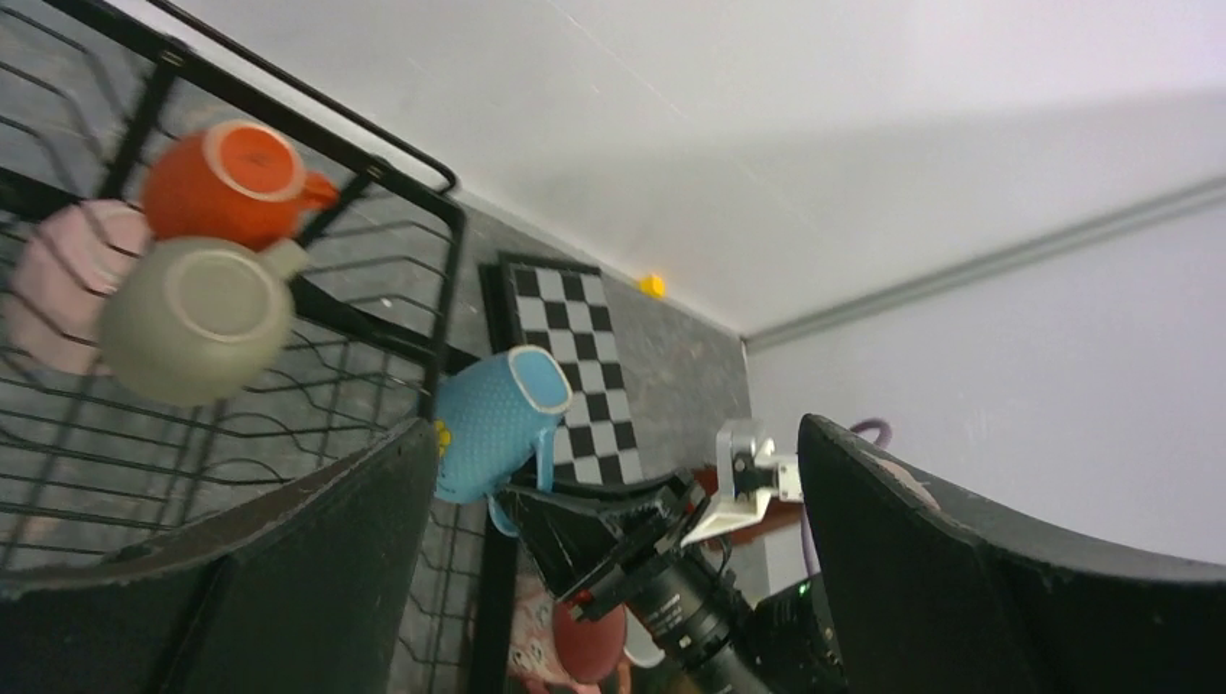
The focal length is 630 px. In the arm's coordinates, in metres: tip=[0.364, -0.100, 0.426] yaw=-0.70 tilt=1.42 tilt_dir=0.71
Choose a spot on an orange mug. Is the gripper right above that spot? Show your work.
Orange mug: at (232, 187)
Where the gripper would land: (161, 577)
Error right in the image ≈ -0.068 m (as if seen from straight overhead; perspective puts the point's pixel right of the landing spot)
Error up in the image ≈ 0.130 m
Image right, in the arm's axes = (cos(yaw), sin(yaw)) = (cos(-0.70), sin(-0.70)) = (0.765, -0.644)
Image up, in the arm's axes = (-sin(yaw), cos(yaw)) = (0.644, 0.765)
Move = error right · image right + error up · image up = -0.068 · (0.765, -0.644) + 0.130 · (0.644, 0.765) = (0.032, 0.143) m
New position = tip + move = (0.364, -0.100) + (0.032, 0.143) = (0.396, 0.043) m
Distance to move = √(0.032² + 0.143²) = 0.147 m
Lined up (within 0.02 m)? 0.147 ≥ 0.02, so no
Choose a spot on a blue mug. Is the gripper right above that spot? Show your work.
Blue mug: at (503, 401)
Where the gripper would land: (161, 577)
Error right in the image ≈ 0.112 m
Error up in the image ≈ 0.097 m
Image right, in the arm's axes = (cos(yaw), sin(yaw)) = (cos(-0.70), sin(-0.70)) = (0.765, -0.644)
Image up, in the arm's axes = (-sin(yaw), cos(yaw)) = (0.644, 0.765)
Move = error right · image right + error up · image up = 0.112 · (0.765, -0.644) + 0.097 · (0.644, 0.765) = (0.148, 0.002) m
New position = tip + move = (0.364, -0.100) + (0.148, 0.002) = (0.512, -0.098) m
Distance to move = √(0.148² + 0.002²) = 0.148 m
Lined up (within 0.02 m)? 0.148 ≥ 0.02, so no
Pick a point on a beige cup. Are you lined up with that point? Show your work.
Beige cup: at (197, 314)
Where the gripper would land: (161, 577)
Error right in the image ≈ -0.064 m (as if seen from straight overhead; perspective puts the point's pixel right of the landing spot)
Error up in the image ≈ 0.070 m
Image right, in the arm's axes = (cos(yaw), sin(yaw)) = (cos(-0.70), sin(-0.70)) = (0.765, -0.644)
Image up, in the arm's axes = (-sin(yaw), cos(yaw)) = (0.644, 0.765)
Move = error right · image right + error up · image up = -0.064 · (0.765, -0.644) + 0.070 · (0.644, 0.765) = (-0.004, 0.095) m
New position = tip + move = (0.364, -0.100) + (-0.004, 0.095) = (0.360, -0.005) m
Distance to move = √((-0.004)² + 0.095²) = 0.095 m
Lined up (within 0.02 m)? 0.095 ≥ 0.02, so no
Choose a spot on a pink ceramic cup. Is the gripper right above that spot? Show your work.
Pink ceramic cup: at (74, 266)
Where the gripper would land: (161, 577)
Error right in the image ≈ -0.103 m
Error up in the image ≈ 0.126 m
Image right, in the arm's axes = (cos(yaw), sin(yaw)) = (cos(-0.70), sin(-0.70)) = (0.765, -0.644)
Image up, in the arm's axes = (-sin(yaw), cos(yaw)) = (0.644, 0.765)
Move = error right · image right + error up · image up = -0.103 · (0.765, -0.644) + 0.126 · (0.644, 0.765) = (0.002, 0.163) m
New position = tip + move = (0.364, -0.100) + (0.002, 0.163) = (0.366, 0.063) m
Distance to move = √(0.002² + 0.163²) = 0.163 m
Lined up (within 0.02 m)? 0.163 ≥ 0.02, so no
